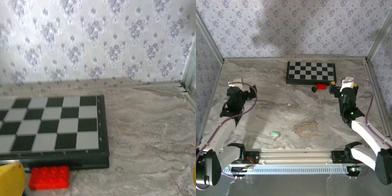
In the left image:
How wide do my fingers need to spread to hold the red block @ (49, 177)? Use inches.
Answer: 1.4 in
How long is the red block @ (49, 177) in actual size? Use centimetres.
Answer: Roughly 6.7 cm.
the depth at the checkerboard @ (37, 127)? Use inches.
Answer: Around 13.7 in.
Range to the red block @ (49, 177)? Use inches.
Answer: Depth: 11.3 in.
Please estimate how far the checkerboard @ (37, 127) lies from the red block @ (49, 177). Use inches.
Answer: roughly 4.2 in
